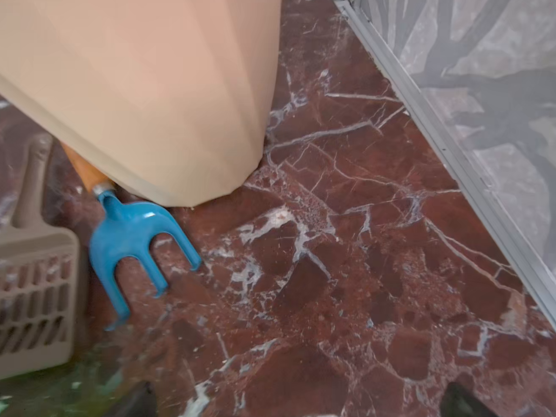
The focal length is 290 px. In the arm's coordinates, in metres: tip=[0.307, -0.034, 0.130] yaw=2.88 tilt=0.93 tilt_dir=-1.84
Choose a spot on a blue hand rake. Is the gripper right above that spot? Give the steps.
Blue hand rake: pixel (136, 247)
Spot straight below the gripper: (295, 389)
Offset right in the image ≈ -0.133 m
Offset up in the image ≈ 0.097 m
Image right, in the arm's axes = (cos(yaw), sin(yaw)) = (cos(2.88), sin(2.88)) = (-0.966, 0.259)
Image up, in the arm's axes = (-sin(yaw), cos(yaw)) = (-0.259, -0.966)
Move = offset right × image right + offset up × image up = -0.133 × (-0.966, 0.259) + 0.097 × (-0.259, -0.966) = (0.103, -0.128) m
Target = tip + move = (0.307, -0.034) + (0.103, -0.128) = (0.410, -0.162) m
Length of the move = √(0.103² + (-0.128)²) = 0.164 m
Lined up (within 0.02 m)? 0.164 ≥ 0.02, so no
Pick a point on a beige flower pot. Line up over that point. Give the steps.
Beige flower pot: pixel (127, 86)
Spot straight below the gripper: (295, 389)
Offset right in the image ≈ -0.077 m
Offset up in the image ≈ 0.115 m
Image right, in the arm's axes = (cos(yaw), sin(yaw)) = (cos(2.88), sin(2.88)) = (-0.966, 0.259)
Image up, in the arm's axes = (-sin(yaw), cos(yaw)) = (-0.259, -0.966)
Move = offset right × image right + offset up × image up = -0.077 × (-0.966, 0.259) + 0.115 × (-0.259, -0.966) = (0.045, -0.131) m
Target = tip + move = (0.307, -0.034) + (0.045, -0.131) = (0.352, -0.165) m
Length of the move = √(0.045² + (-0.131)²) = 0.139 m
Lined up before the move (within 0.02 m)? 0.139 ≥ 0.02, so no
